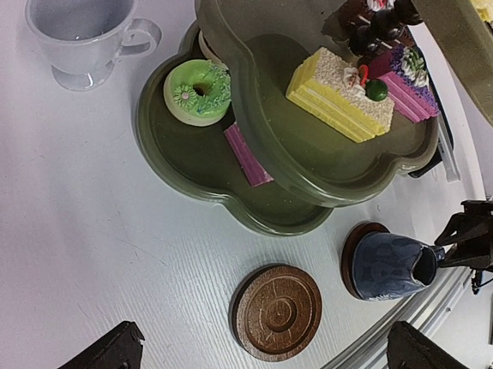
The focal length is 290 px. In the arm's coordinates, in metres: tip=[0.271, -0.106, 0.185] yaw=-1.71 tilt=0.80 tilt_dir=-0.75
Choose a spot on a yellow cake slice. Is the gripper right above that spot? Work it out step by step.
Yellow cake slice: at (319, 89)
Where the gripper would land: (163, 281)
Gap right in the image ≈ 0.049 m
Gap up in the image ≈ 0.122 m
Image right, in the arm's axes = (cos(yaw), sin(yaw)) = (cos(-1.71), sin(-1.71)) = (-0.139, -0.990)
Image up, in the arm's axes = (-sin(yaw), cos(yaw)) = (0.990, -0.139)
Move = gap right × image right + gap up × image up = 0.049 × (-0.139, -0.990) + 0.122 × (0.990, -0.139) = (0.114, -0.065) m
Goal = tip + move = (0.271, -0.106) + (0.114, -0.065) = (0.385, -0.171) m
Length of the move = √(0.114² + (-0.065)²) = 0.131 m
Lined up (within 0.02 m)? 0.131 ≥ 0.02, so no
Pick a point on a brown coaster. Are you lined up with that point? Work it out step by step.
Brown coaster: at (277, 308)
Where the gripper would land: (163, 281)
Gap right in the image ≈ 0.120 m
Gap up in the image ≈ -0.033 m
Image right, in the arm's axes = (cos(yaw), sin(yaw)) = (cos(-1.71), sin(-1.71)) = (-0.139, -0.990)
Image up, in the arm's axes = (-sin(yaw), cos(yaw)) = (0.990, -0.139)
Move = gap right × image right + gap up × image up = 0.120 × (-0.139, -0.990) + (-0.033) × (0.990, -0.139) = (-0.049, -0.114) m
Goal = tip + move = (0.271, -0.106) + (-0.049, -0.114) = (0.222, -0.220) m
Length of the move = √((-0.049)² + (-0.114)²) = 0.124 m
Lined up (within 0.02 m)? 0.124 ≥ 0.02, so no
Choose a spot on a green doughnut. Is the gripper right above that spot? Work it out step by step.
Green doughnut: at (197, 86)
Where the gripper would land: (163, 281)
Gap right in the image ≈ 0.014 m
Gap up in the image ≈ 0.185 m
Image right, in the arm's axes = (cos(yaw), sin(yaw)) = (cos(-1.71), sin(-1.71)) = (-0.139, -0.990)
Image up, in the arm's axes = (-sin(yaw), cos(yaw)) = (0.990, -0.139)
Move = gap right × image right + gap up × image up = 0.014 × (-0.139, -0.990) + 0.185 × (0.990, -0.139) = (0.181, -0.040) m
Goal = tip + move = (0.271, -0.106) + (0.181, -0.040) = (0.452, -0.146) m
Length of the move = √(0.181² + (-0.040)²) = 0.185 m
Lined up (within 0.02 m)? 0.185 ≥ 0.02, so no
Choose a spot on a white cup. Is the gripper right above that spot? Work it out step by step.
White cup: at (82, 29)
Where the gripper would land: (163, 281)
Gap right in the image ≈ -0.110 m
Gap up in the image ≈ 0.219 m
Image right, in the arm's axes = (cos(yaw), sin(yaw)) = (cos(-1.71), sin(-1.71)) = (-0.139, -0.990)
Image up, in the arm's axes = (-sin(yaw), cos(yaw)) = (0.990, -0.139)
Move = gap right × image right + gap up × image up = -0.110 × (-0.139, -0.990) + 0.219 × (0.990, -0.139) = (0.232, 0.078) m
Goal = tip + move = (0.271, -0.106) + (0.232, 0.078) = (0.503, -0.028) m
Length of the move = √(0.232² + 0.078²) = 0.245 m
Lined up (within 0.02 m)? 0.245 ≥ 0.02, so no
